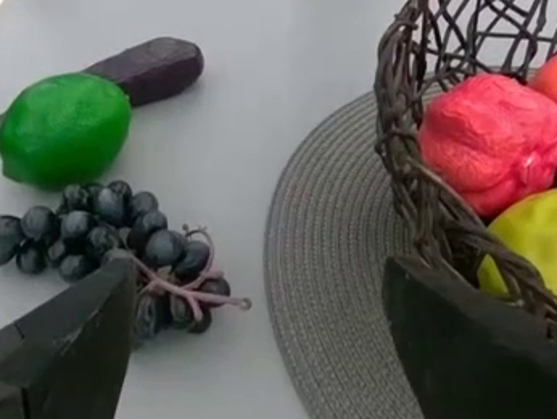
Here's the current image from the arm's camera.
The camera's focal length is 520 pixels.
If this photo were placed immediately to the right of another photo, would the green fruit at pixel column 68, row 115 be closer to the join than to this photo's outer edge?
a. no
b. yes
b
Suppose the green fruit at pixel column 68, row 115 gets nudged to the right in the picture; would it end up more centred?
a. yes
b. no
a
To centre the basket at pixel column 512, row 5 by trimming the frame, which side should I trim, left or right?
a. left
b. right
a
